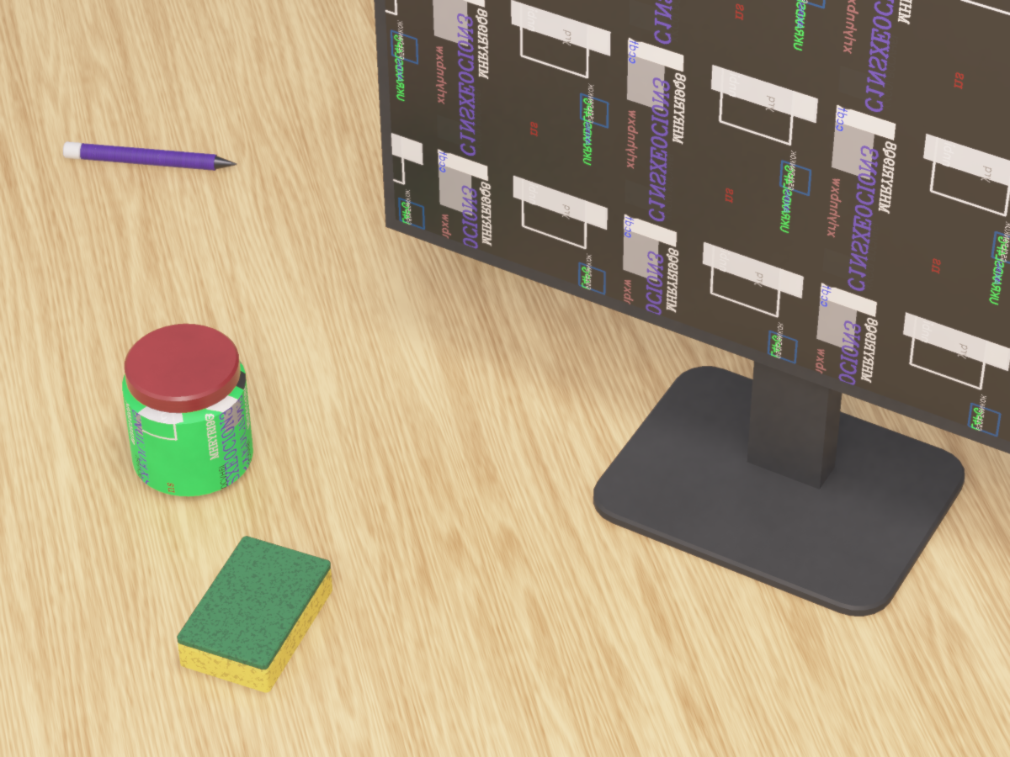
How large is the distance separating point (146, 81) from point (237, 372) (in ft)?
1.54

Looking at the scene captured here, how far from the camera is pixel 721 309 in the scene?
1.85 meters

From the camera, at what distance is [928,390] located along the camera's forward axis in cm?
180.0

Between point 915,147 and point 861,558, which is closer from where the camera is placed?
point 915,147

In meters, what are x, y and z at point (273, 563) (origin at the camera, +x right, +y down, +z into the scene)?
(-0.152, 0.122, 1.853)

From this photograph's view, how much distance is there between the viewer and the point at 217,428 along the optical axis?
1.90m

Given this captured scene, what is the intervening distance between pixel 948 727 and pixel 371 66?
2.641 ft

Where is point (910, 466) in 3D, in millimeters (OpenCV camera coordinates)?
(279, 61, 1939)

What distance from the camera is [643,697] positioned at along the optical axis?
1802 millimetres

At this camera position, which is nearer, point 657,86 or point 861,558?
point 657,86

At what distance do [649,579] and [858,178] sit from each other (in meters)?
0.32

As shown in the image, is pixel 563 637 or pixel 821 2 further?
pixel 563 637

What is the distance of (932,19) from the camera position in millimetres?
1618

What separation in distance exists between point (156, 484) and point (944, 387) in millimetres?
541

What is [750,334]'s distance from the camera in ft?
6.07

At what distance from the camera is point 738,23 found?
1.69 meters

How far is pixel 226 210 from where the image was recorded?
2.17 m
